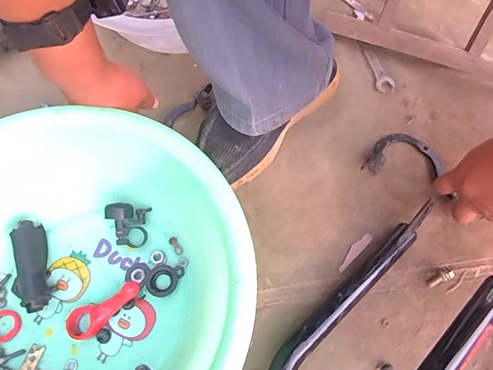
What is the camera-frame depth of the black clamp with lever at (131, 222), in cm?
44.7
